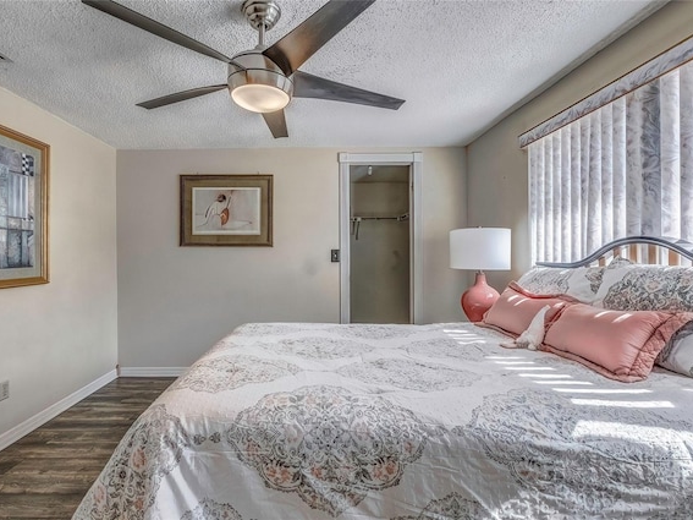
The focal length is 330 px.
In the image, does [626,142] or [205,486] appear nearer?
[205,486]

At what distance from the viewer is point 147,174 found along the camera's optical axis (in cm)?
331

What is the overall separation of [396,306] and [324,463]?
3.87m

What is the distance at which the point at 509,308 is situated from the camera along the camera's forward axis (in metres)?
1.88

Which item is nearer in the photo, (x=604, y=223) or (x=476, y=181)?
(x=604, y=223)

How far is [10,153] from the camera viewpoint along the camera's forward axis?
215 centimetres

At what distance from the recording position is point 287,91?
1494 millimetres

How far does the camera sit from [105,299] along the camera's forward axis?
3.16m

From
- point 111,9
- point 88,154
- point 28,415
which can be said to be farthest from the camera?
point 88,154

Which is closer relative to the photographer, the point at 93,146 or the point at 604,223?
the point at 604,223

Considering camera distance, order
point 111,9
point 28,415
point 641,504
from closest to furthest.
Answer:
point 641,504
point 111,9
point 28,415

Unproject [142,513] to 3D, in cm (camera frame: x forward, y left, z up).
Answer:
(84, 52, -65)

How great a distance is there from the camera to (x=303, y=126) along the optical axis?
2.82 meters

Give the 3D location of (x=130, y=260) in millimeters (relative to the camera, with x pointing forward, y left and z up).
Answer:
(3323, 2190, 0)

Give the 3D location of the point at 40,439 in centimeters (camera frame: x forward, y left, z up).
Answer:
(215, 200, -118)

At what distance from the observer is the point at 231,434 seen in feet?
2.96

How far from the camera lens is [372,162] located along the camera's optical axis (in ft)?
10.9

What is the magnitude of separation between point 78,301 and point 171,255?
2.74 feet

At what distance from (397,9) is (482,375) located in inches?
63.2

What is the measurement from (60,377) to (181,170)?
80.7 inches

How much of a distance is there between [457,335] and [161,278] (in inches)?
114

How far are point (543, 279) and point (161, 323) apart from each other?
3.37 metres

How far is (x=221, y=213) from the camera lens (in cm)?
330
